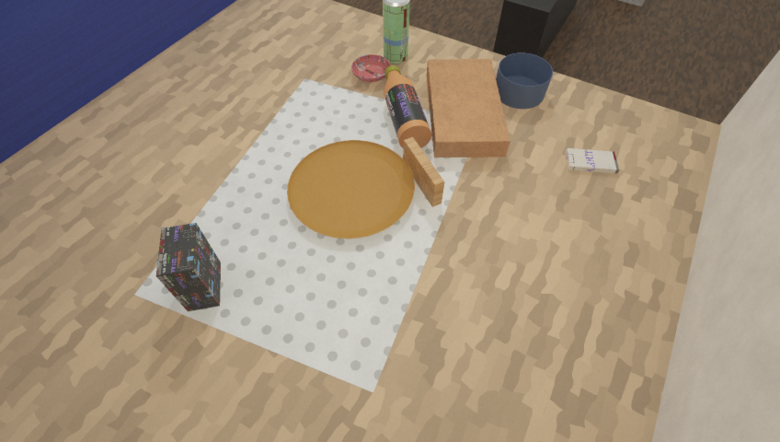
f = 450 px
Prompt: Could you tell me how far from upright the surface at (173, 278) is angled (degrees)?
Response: ~1 degree

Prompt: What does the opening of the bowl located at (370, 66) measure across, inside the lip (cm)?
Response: ~7.6 cm

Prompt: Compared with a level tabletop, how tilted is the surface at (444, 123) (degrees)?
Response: ~0 degrees

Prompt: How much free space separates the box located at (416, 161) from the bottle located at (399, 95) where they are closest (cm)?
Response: ~2.1 cm

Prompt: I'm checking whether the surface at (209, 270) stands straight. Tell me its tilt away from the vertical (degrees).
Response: ~0 degrees

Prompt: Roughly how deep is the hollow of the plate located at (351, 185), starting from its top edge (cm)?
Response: ~1.1 cm

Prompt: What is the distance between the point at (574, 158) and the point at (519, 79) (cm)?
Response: ~23.6 cm

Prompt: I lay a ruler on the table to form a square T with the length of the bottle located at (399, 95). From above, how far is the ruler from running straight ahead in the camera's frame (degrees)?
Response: ~78 degrees

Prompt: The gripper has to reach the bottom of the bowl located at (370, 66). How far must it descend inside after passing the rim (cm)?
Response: ~1.7 cm

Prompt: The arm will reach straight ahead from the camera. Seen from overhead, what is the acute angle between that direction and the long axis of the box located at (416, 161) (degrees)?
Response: ~25 degrees

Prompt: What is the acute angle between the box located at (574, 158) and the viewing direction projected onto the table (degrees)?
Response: ~84 degrees

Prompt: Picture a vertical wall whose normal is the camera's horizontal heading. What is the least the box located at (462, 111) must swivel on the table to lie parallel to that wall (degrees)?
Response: ~89 degrees

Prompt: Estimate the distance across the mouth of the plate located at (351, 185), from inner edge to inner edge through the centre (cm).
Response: ~20.9 cm

